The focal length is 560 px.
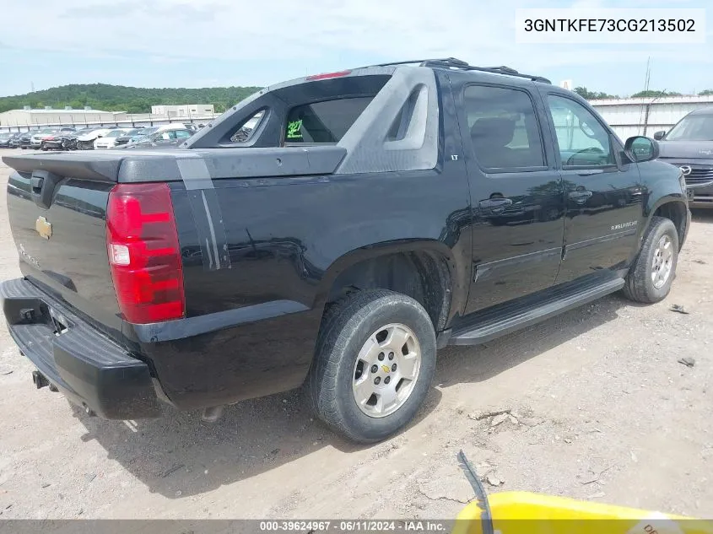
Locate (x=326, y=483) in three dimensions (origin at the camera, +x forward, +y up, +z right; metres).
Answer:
(2.78, -1.08, -0.15)

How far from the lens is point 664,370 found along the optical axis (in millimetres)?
3889

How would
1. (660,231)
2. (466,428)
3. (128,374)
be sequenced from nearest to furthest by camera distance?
(128,374) → (466,428) → (660,231)

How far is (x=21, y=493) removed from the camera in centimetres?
276

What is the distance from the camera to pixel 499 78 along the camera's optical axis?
3.71 meters

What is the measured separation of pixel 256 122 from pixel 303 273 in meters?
2.35

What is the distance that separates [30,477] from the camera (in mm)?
2875

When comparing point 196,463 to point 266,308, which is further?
point 196,463

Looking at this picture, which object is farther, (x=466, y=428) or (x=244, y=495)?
(x=466, y=428)

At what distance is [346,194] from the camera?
270 centimetres

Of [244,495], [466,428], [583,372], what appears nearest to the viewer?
[244,495]

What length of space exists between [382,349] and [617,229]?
2.52 metres

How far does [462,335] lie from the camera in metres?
3.47

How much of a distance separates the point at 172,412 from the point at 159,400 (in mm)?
1080

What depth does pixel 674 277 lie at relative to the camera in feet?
19.1

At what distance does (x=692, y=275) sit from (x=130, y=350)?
20.0 ft

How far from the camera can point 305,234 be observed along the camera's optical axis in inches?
100

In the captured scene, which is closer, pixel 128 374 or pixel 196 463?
pixel 128 374

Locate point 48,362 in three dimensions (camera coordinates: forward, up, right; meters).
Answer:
(2.77, -0.47, -1.53)

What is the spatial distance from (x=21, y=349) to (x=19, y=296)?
0.33m

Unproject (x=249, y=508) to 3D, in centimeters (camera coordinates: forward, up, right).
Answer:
(261, -113, -50)

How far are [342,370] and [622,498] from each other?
1.43 m

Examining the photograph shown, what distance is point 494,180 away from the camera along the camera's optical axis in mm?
3391
